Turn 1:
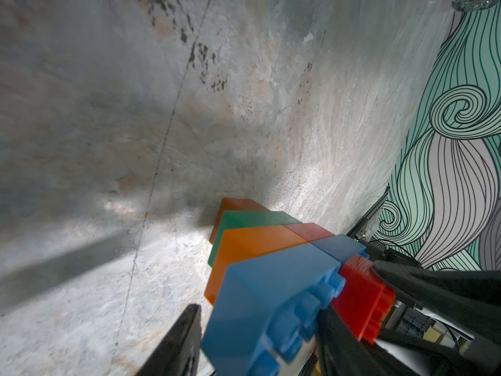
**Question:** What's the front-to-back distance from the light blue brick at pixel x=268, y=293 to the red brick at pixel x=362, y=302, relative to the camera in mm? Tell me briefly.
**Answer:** by 32 mm

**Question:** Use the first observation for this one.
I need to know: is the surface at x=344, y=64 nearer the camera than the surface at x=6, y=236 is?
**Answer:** No.

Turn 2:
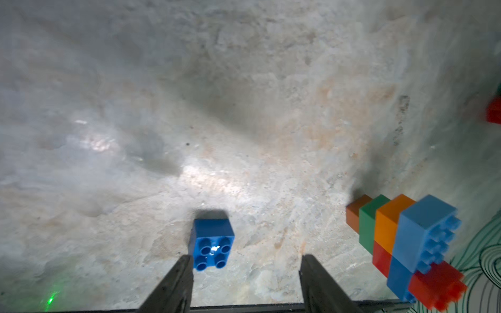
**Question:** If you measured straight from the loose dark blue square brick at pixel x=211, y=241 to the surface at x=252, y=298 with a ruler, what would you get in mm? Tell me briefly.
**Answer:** Roughly 147 mm.

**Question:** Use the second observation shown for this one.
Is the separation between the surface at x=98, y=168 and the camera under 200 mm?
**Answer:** Yes.

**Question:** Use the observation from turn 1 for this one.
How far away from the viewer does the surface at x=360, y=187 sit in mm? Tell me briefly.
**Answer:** The surface at x=360, y=187 sits about 396 mm away.

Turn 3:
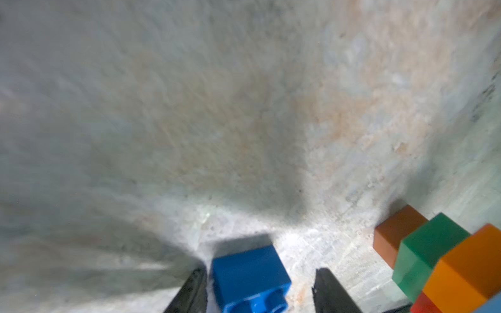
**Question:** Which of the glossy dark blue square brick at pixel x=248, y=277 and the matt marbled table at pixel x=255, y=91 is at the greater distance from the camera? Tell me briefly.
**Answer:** It's the glossy dark blue square brick.

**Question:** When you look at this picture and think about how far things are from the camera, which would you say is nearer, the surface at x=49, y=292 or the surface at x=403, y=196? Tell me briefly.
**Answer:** The surface at x=49, y=292 is closest.

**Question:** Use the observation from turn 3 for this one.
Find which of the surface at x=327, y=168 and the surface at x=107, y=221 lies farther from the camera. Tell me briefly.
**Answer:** The surface at x=327, y=168 sits farther back.

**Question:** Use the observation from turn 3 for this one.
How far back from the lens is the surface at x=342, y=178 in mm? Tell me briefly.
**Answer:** That's 101 mm.

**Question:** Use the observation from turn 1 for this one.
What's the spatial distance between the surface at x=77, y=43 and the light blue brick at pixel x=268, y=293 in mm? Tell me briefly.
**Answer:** Close to 96 mm.

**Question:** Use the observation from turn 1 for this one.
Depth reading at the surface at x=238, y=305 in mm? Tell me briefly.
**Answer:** Looks like 66 mm.

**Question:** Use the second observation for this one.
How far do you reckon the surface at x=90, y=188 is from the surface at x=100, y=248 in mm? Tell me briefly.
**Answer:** Roughly 48 mm in a straight line.

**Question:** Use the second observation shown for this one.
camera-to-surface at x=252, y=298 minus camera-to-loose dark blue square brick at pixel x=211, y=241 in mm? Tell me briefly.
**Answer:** The surface at x=252, y=298 is 91 mm farther back.

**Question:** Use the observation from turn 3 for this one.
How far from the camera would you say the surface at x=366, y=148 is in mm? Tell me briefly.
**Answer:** About 96 mm.

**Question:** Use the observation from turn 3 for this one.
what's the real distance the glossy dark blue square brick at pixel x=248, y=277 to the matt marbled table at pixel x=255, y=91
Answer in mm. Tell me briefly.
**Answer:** About 71 mm.

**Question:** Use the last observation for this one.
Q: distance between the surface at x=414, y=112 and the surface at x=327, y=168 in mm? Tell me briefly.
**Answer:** Around 49 mm.

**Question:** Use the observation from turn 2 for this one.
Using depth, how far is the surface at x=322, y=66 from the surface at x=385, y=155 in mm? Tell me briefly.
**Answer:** ~141 mm

